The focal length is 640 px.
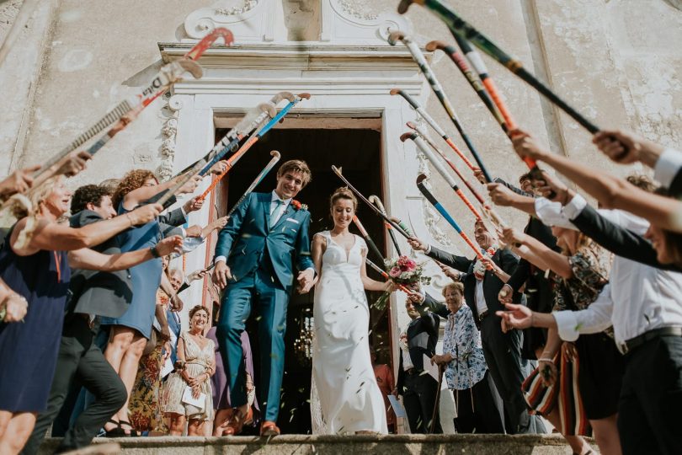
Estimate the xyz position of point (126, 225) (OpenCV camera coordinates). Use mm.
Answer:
(-1178, -12, 3506)

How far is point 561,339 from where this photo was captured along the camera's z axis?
3.64 m

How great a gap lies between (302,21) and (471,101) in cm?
281

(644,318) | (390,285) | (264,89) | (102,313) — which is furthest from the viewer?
(264,89)

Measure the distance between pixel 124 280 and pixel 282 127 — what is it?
525 centimetres

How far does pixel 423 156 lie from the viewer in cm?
843

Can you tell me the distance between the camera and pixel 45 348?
10.3 ft

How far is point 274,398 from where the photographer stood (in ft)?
14.9

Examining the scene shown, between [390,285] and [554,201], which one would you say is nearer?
[554,201]

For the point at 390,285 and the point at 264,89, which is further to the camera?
the point at 264,89

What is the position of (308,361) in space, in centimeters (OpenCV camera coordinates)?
(-75, 308, 1473)

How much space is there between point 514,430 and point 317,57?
5832 mm

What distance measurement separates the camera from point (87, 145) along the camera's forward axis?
8117 mm

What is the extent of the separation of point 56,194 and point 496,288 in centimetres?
346

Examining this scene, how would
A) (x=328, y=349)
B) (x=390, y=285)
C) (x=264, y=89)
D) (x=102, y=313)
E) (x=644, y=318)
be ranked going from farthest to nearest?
(x=264, y=89) → (x=390, y=285) → (x=328, y=349) → (x=102, y=313) → (x=644, y=318)

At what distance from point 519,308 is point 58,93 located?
7.69 meters

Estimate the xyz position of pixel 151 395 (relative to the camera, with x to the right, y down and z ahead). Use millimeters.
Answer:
(-1605, 1420, 5391)

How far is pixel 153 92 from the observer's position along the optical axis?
3359mm

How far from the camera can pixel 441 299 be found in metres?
7.41

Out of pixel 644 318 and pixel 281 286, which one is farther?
pixel 281 286

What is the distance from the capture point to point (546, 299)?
430cm

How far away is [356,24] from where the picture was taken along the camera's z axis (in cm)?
927

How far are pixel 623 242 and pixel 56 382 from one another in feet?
9.77
